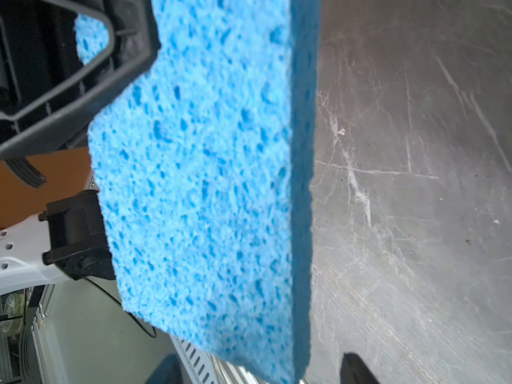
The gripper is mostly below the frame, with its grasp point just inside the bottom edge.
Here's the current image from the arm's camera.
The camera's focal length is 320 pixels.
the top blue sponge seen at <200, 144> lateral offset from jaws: Left by 15 millimetres.
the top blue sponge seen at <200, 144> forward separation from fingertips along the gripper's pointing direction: 24 millimetres.
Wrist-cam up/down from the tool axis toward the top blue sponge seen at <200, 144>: Up.
